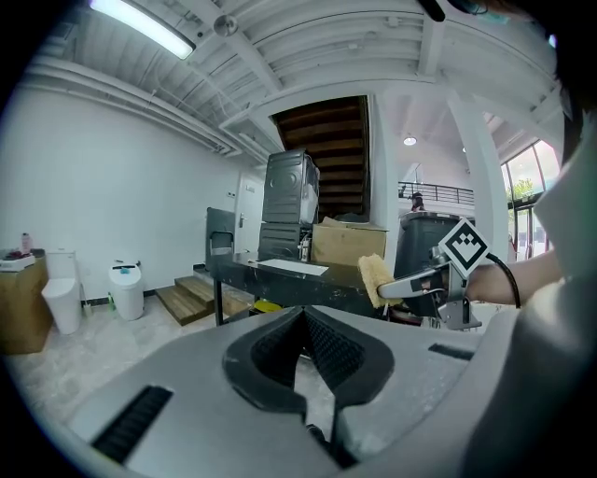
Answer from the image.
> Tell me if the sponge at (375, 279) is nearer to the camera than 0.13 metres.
No.
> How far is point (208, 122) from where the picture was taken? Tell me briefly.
The distance from the camera to point (208, 122) is 1693 millimetres.
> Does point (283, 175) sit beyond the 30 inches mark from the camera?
Yes.
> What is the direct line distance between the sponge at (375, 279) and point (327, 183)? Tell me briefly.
The sponge at (375, 279) and point (327, 183) sit about 2707 millimetres from each other.
